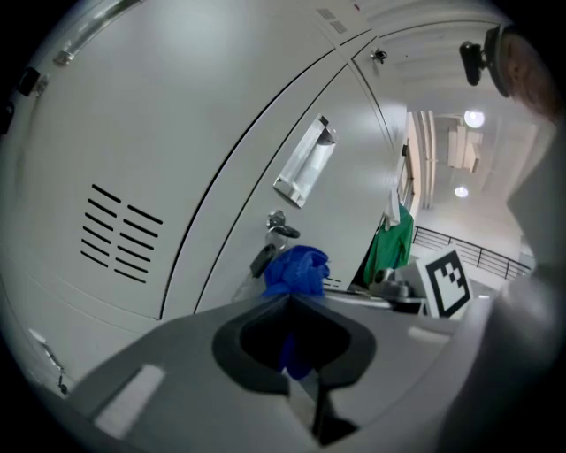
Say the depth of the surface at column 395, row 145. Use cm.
26.7 cm.
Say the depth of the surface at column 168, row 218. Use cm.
8.0 cm.
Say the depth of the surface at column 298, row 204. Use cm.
14.0 cm.
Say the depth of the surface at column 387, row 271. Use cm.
12.7 cm.
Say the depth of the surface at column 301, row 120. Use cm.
11.5 cm.
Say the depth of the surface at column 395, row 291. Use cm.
8.8 cm.
